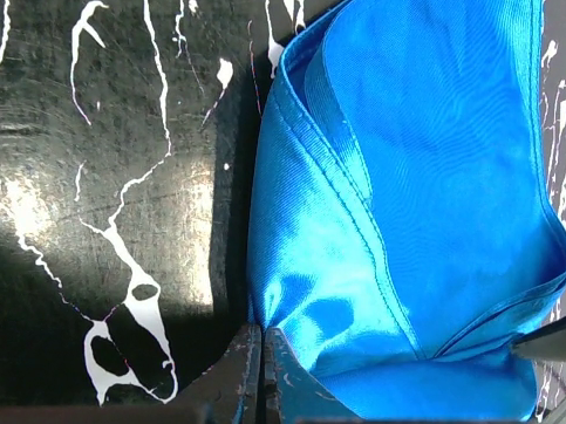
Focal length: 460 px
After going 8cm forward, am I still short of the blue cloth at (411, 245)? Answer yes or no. No
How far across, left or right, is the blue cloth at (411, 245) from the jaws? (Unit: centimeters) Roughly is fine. To line the gripper up with the blue cloth at (411, 245), it needs to move 6cm right.
